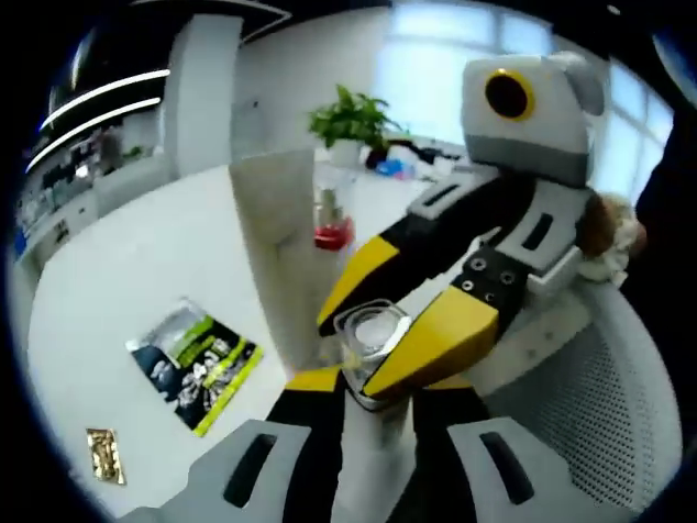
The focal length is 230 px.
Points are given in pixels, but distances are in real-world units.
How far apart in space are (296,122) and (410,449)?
9.655ft

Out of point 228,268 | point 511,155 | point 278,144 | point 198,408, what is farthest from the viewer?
point 278,144

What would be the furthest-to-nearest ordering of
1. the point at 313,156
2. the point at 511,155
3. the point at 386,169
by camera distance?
the point at 386,169 > the point at 313,156 > the point at 511,155

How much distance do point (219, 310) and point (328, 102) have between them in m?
2.580

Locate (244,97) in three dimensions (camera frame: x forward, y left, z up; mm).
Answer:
(2392, 1488, 2253)

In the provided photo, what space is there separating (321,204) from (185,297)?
252 mm

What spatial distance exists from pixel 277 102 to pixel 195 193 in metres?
2.453

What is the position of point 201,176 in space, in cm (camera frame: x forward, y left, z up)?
(82.7, 65.1, 37.3)

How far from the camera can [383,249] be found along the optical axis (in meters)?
0.100

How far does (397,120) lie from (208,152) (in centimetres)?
213.6

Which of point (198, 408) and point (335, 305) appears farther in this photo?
point (198, 408)

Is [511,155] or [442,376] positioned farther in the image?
[511,155]

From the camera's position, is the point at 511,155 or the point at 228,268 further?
the point at 228,268

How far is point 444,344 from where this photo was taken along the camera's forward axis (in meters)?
0.060

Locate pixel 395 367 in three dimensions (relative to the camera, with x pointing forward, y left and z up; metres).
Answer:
(0.065, -0.014, -0.032)

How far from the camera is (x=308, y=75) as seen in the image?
2.009m

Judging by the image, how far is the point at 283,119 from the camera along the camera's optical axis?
7.875 feet

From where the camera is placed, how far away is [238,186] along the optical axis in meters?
0.083

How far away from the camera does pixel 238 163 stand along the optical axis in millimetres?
80

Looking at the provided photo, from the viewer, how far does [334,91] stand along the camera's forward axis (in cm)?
202.3

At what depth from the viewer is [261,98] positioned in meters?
2.339

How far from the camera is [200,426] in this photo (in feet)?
0.438

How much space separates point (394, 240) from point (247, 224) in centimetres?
6.5
